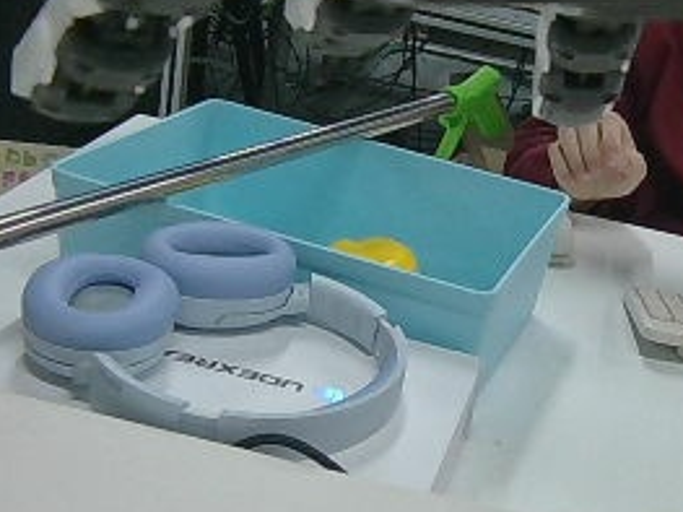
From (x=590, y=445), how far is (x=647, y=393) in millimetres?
102

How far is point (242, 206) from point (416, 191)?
5.51 inches

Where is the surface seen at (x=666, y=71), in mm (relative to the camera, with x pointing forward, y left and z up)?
(1333, -367, 209)

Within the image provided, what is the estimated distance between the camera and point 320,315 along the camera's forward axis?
2.484 ft

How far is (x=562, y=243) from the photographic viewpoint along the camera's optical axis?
1.087 m

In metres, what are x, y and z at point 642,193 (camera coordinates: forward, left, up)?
(1.359, -0.347, 0.072)

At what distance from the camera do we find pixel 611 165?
104.0 centimetres

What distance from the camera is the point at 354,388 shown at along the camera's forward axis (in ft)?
2.282

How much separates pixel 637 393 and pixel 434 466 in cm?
29.1

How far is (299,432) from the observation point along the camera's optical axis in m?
0.602

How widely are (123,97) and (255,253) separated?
0.574m

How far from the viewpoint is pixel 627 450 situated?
0.792m

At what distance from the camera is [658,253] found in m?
1.138

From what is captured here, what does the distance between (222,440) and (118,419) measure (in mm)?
54

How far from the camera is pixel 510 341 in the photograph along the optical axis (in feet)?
2.916

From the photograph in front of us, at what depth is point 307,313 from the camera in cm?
76.0

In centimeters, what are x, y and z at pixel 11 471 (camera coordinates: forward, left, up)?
(54.7, 14.4, -9.5)
